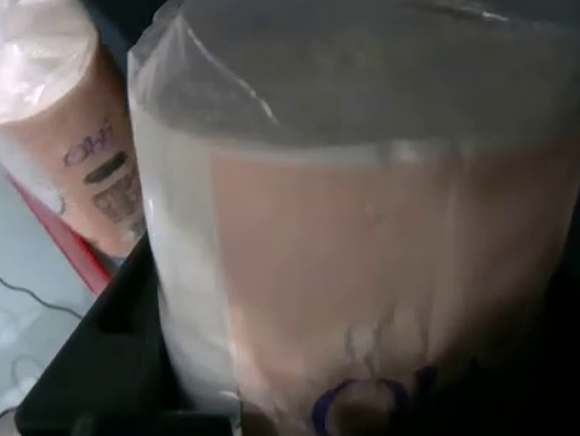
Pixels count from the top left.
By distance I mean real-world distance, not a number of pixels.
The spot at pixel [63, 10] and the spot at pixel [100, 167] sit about 3.0 in from each other.
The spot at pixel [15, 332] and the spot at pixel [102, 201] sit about 45.6 in from each other.
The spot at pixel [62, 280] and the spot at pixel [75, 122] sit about 46.4 in from each other.
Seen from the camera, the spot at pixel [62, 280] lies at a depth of 49.2 in.
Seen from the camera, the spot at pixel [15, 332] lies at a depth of 47.8 in.
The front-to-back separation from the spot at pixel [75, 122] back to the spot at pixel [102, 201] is 2.5 in.
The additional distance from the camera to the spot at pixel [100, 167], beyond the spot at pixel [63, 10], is 1.8 in.
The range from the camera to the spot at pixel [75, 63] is 7.7 in.
